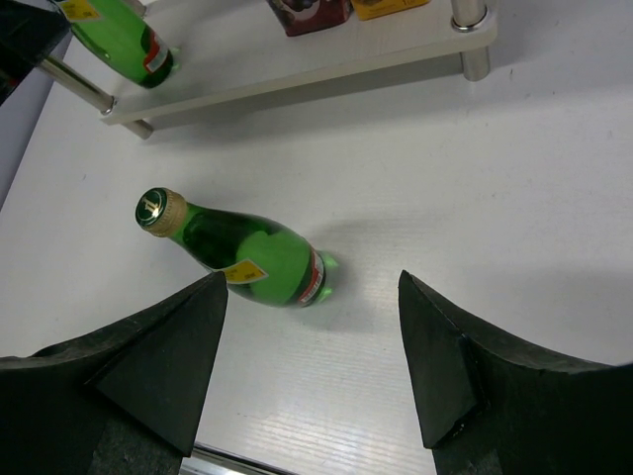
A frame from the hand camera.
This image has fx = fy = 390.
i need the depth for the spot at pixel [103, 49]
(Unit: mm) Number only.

438

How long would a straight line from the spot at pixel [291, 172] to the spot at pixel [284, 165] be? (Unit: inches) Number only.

0.6

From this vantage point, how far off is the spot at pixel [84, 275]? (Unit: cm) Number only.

53.2

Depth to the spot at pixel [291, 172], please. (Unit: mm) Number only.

432

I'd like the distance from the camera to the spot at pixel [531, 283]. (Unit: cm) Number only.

29.5

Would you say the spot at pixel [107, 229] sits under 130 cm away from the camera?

Yep

